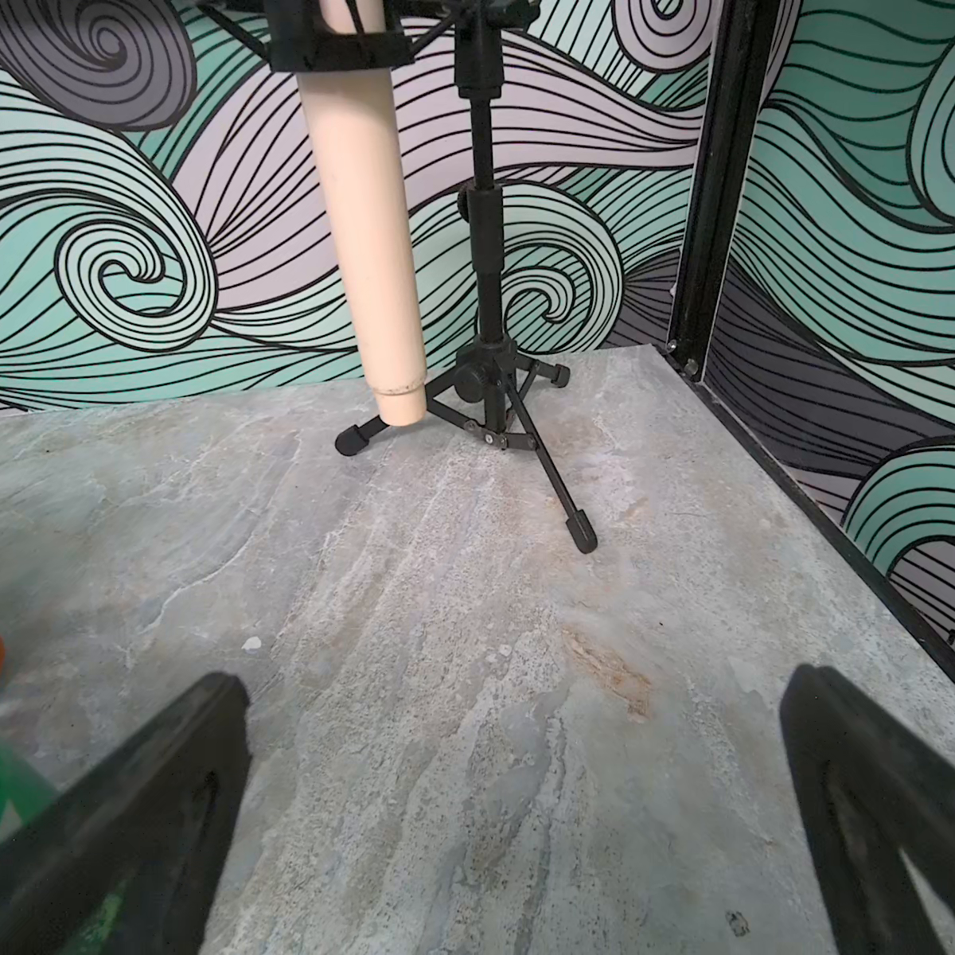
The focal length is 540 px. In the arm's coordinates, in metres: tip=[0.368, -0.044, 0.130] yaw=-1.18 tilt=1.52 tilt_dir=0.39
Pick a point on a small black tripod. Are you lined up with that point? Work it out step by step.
Small black tripod: pixel (486, 239)
Where the gripper would land if it went straight down: below the image
Error right in the image ~ -0.013 m
Error up in the image ~ 0.265 m
Image right, in the arm's axes = (cos(yaw), sin(yaw)) = (cos(-1.18), sin(-1.18)) = (0.381, -0.925)
Image up, in the arm's axes = (-sin(yaw), cos(yaw)) = (0.925, 0.381)
Move = error right * image right + error up * image up = -0.013 * (0.381, -0.925) + 0.265 * (0.925, 0.381) = (0.240, 0.113) m
Target = tip + move = (0.368, -0.044) + (0.240, 0.113) = (0.608, 0.069) m
Length of the move = sqrt(0.240**2 + 0.113**2) = 0.265 m
Lined up (within 0.02 m)? 0.265 >= 0.02, so no
